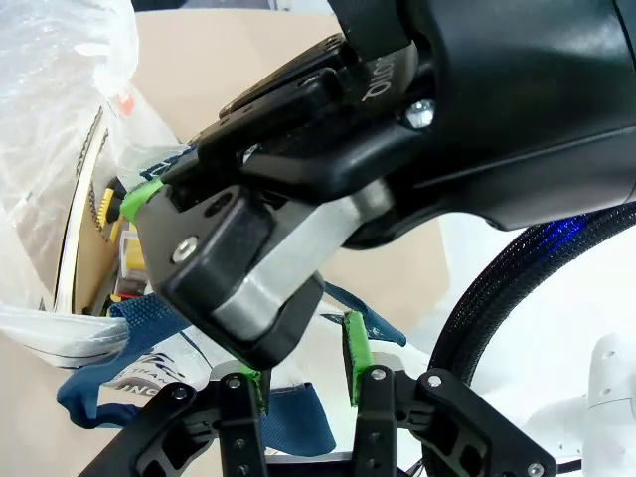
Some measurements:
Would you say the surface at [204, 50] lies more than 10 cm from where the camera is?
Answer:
yep
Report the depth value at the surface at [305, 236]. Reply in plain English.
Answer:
6 cm.
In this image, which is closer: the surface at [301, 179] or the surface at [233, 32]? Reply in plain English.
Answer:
The surface at [301, 179] is closer.
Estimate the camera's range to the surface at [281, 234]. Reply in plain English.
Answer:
About 6 cm.
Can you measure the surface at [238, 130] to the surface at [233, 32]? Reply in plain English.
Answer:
Approximately 32 cm.
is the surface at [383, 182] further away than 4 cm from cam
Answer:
yep
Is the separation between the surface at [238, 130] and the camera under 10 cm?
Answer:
yep
